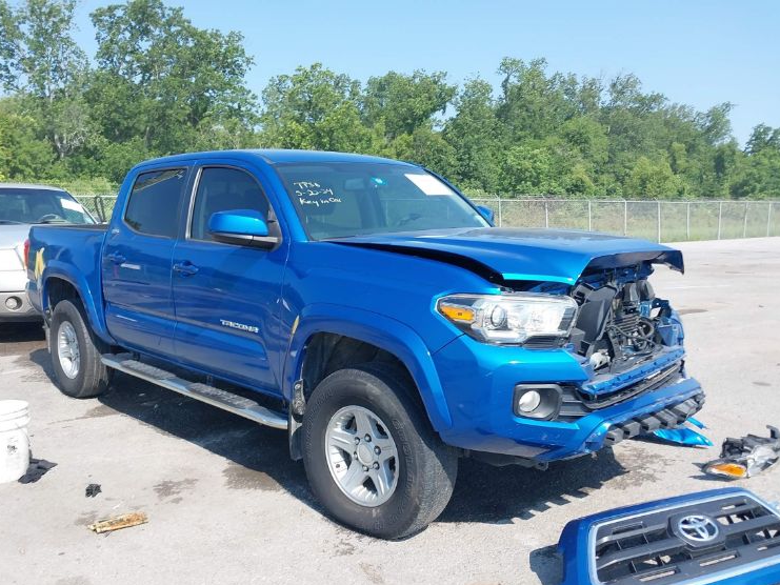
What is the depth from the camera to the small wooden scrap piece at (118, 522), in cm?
435.5
